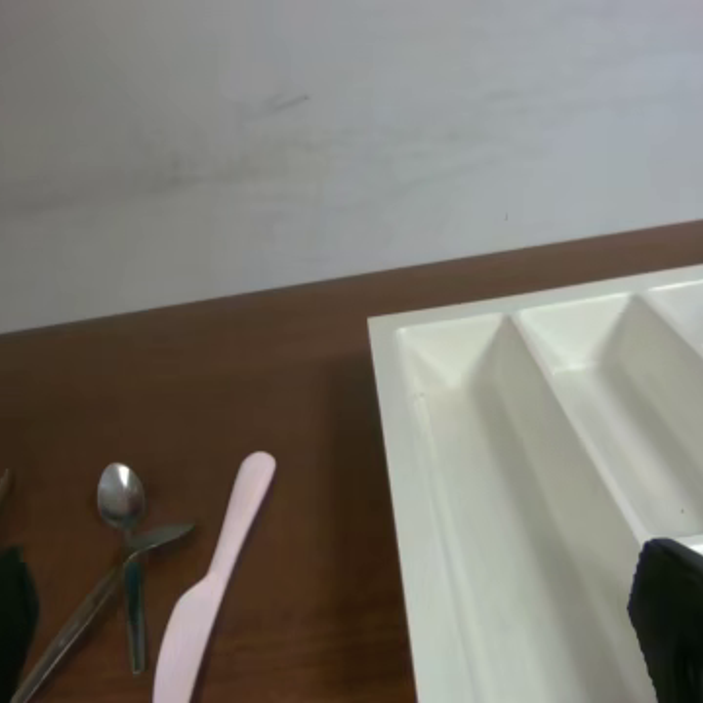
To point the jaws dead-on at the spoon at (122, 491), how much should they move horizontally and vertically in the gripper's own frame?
Left by 12.6 cm, down by 16.2 cm
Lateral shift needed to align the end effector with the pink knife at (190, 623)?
Left by 7.0 cm
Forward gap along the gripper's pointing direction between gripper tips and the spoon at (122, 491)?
22.5 cm
